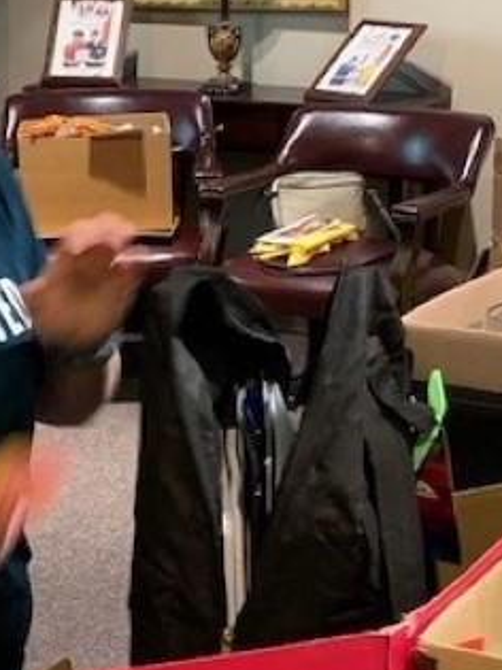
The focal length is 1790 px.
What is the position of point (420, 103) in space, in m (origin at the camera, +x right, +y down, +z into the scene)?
(0.50, -0.68, 5.36)

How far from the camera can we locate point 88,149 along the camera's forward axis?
16.2 ft

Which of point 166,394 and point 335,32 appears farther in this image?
point 335,32

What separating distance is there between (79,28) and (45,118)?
0.58 meters

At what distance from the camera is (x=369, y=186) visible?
5.16m

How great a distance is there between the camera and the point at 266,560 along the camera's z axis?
1304mm

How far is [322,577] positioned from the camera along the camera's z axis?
129cm

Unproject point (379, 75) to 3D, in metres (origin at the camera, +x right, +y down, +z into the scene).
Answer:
(0.37, -0.74, 5.19)

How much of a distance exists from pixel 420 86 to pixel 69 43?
1100 mm

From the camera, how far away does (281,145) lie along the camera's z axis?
17.5ft

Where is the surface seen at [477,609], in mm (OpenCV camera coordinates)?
(155, 188, 1227)

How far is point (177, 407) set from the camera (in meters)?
1.35

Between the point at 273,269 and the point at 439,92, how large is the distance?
1060 millimetres

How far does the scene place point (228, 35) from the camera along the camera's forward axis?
549cm

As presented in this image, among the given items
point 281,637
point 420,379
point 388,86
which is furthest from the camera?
point 388,86

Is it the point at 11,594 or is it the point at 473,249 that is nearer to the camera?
the point at 11,594

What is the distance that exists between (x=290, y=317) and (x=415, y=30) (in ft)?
3.67

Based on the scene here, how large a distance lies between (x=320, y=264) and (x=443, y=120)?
62 centimetres

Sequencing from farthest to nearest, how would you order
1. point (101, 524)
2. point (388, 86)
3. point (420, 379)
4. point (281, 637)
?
point (388, 86)
point (101, 524)
point (420, 379)
point (281, 637)

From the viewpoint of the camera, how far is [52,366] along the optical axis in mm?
1473

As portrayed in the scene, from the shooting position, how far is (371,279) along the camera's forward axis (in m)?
1.47

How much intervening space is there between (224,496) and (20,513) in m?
0.17

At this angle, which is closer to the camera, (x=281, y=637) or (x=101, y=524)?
(x=281, y=637)
